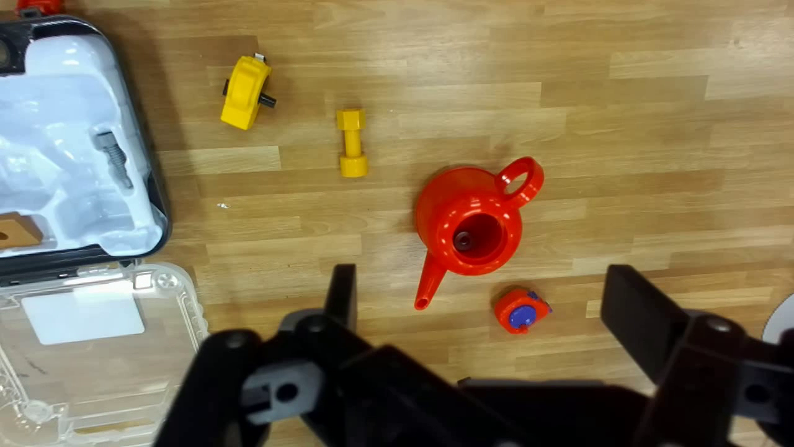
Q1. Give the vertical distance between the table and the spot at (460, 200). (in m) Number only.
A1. 0.071

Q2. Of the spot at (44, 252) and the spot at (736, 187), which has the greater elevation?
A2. spot at (44, 252)

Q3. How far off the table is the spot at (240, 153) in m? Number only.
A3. 0.000

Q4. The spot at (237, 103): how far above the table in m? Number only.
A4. 0.040

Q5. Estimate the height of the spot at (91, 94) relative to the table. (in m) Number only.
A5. 0.048

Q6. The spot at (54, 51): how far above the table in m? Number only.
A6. 0.059

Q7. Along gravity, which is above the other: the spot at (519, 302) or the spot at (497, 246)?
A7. spot at (497, 246)

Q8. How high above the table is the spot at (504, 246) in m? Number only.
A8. 0.083

